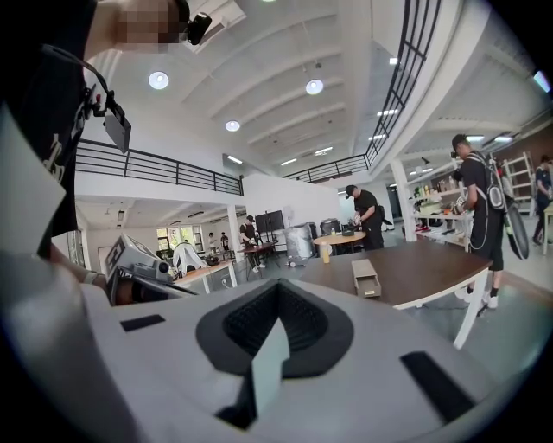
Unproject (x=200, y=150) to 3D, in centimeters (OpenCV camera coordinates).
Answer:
(-291.9, -250.8, 418.2)

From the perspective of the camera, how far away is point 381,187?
5.104 meters

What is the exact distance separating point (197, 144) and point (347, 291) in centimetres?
581.2

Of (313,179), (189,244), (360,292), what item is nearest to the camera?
(360,292)

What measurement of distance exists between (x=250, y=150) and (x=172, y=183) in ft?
14.495

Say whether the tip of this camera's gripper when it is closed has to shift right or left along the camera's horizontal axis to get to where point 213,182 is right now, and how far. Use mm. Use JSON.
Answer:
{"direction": "left", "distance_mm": 2405}

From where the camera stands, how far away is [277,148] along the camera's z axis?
22.026ft

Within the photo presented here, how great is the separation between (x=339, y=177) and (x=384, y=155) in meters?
2.380

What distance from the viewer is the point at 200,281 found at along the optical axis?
10.108ft

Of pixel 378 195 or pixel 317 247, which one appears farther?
pixel 378 195

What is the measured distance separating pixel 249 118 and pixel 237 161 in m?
2.033

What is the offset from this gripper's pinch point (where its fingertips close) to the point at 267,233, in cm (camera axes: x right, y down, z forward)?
(-41.7, 55.3, 490.3)

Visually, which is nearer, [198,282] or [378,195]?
[198,282]

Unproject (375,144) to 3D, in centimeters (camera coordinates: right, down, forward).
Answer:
(355.0, -265.6, 375.3)

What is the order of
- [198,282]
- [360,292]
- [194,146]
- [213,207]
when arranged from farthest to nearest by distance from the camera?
[213,207] → [194,146] → [198,282] → [360,292]

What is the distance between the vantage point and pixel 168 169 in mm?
3070

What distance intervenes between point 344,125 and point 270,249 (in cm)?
673.7

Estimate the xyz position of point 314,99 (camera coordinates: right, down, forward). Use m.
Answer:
(1.428, -4.703, 4.069)

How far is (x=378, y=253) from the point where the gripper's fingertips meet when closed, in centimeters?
124.9

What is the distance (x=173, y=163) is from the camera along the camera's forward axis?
3.185 meters

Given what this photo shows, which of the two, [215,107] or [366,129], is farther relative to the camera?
[366,129]

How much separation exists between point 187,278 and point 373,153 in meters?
6.429

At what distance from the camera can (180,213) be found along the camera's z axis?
4922mm

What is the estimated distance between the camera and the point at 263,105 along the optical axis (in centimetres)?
416.5

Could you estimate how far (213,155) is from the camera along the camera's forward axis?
184.20 inches

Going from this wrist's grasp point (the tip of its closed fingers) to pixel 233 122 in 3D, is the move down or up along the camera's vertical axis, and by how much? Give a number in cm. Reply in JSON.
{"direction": "up", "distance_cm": 340.3}

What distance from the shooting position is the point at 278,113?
4702mm
